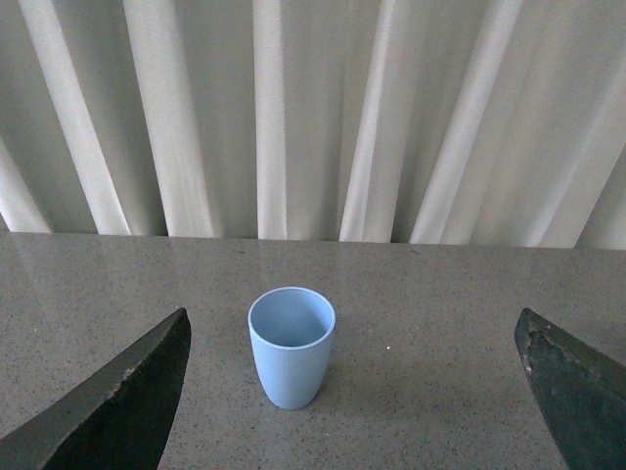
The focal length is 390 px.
- estimated 3D distance, pixel (161, 171) to pixel (561, 304): 59.7 centimeters
- which farther pixel (283, 92) or pixel (161, 171): Pixel (161, 171)
- distance from pixel (288, 185) to pixel (430, 324): 28.0 centimeters
- depth at pixel (430, 324): 48.7 centimeters
